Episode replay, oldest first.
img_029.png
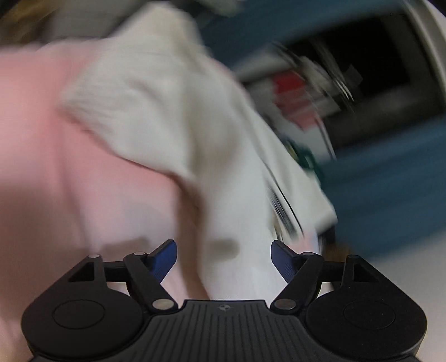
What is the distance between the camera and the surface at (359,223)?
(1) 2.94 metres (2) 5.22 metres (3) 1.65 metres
(3) 1.65 metres
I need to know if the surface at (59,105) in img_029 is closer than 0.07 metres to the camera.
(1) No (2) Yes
(1) No
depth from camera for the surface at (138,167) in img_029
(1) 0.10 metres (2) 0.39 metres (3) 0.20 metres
(3) 0.20 metres
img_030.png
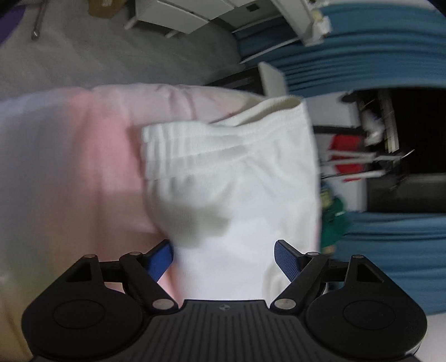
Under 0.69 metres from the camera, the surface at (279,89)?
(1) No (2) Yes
(1) No
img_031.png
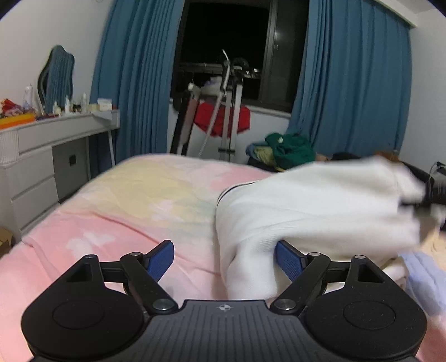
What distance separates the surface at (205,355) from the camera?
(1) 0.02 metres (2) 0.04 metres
(2) 0.04 metres
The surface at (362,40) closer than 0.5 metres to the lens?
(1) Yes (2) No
(2) No
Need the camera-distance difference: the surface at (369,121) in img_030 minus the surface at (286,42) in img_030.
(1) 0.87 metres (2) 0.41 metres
(2) 0.41 metres
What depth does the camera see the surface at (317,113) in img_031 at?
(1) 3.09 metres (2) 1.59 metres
(2) 1.59 metres
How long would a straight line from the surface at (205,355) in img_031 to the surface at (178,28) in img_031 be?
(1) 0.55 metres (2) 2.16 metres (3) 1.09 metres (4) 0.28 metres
(2) 2.16 metres
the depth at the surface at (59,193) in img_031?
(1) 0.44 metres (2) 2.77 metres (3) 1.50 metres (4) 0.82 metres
(3) 1.50 metres
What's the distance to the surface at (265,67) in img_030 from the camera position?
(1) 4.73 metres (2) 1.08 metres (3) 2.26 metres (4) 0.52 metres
(2) 1.08 metres
